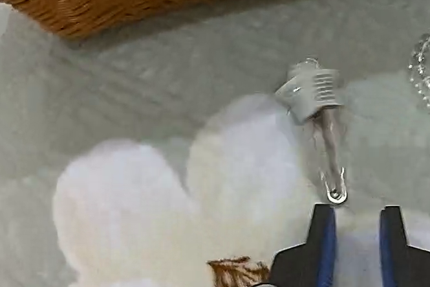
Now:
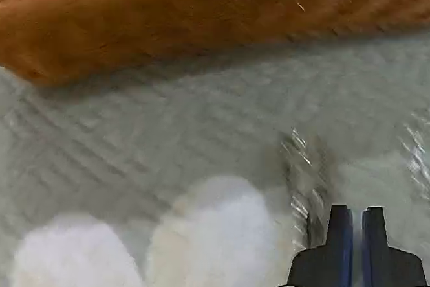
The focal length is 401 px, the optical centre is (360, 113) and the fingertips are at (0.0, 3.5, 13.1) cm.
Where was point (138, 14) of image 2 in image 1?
out of view
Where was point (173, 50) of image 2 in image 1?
out of view
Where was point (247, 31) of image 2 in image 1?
out of view
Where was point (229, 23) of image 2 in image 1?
out of view
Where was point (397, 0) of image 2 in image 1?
out of view
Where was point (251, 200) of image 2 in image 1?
[278, 114]
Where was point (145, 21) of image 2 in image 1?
out of view
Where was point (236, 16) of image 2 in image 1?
out of view
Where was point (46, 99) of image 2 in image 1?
[75, 50]
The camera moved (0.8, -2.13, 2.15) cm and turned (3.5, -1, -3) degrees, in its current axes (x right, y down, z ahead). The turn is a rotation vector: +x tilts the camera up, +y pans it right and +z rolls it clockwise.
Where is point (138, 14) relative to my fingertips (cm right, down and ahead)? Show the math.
Same point in image 1: out of view, so can't triangulate
Estimated depth ≈ 12.3 cm
Right of the camera ≈ -7.8 cm
Down from the camera ≈ -3.5 cm
From the fingertips = (right, down, depth) − fingertips = (-7.8, -3.5, 12.3) − (0.0, 3.5, 13.1) = (-7.8, -7.0, -0.8) cm
Would closing now pinch that exact spot? no
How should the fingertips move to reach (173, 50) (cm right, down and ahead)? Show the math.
Same point in image 1: out of view, so can't triangulate
Estimated depth ≈ 15.6 cm
Right of the camera ≈ -8.0 cm
Down from the camera ≈ -2.7 cm
From the fingertips = (right, down, depth) − fingertips = (-8.0, -2.7, 15.6) − (0.0, 3.5, 13.1) = (-8.0, -6.2, 2.5) cm
Would closing now pinch that exact spot? no
